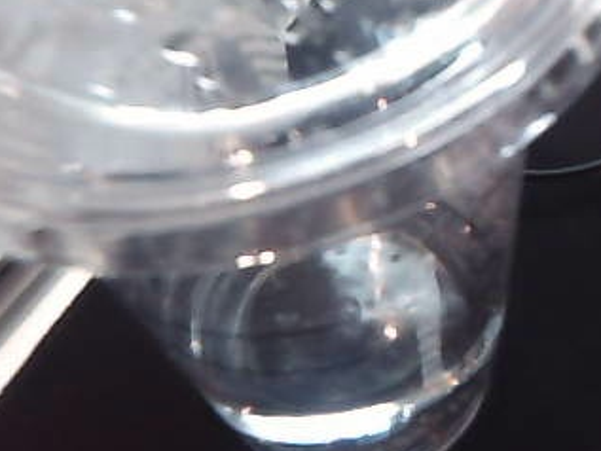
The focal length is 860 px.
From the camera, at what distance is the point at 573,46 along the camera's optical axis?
0.741ft

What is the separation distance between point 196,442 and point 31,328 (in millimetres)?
51

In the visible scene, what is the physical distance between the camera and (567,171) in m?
0.202

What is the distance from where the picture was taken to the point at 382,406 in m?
0.149

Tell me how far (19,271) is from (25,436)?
38 mm

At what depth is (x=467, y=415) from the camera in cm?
16.7

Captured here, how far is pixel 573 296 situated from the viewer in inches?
7.13

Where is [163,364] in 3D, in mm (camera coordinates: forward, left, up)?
(192, 29, -30)

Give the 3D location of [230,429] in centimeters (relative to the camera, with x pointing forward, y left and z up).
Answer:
(17.9, 1.4, -4.1)

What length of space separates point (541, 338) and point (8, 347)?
4.62 inches

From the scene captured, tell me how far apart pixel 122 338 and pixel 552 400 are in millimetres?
94

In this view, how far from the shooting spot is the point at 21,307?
0.205 meters

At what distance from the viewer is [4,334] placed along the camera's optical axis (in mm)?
203

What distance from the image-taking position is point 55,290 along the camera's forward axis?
0.682ft
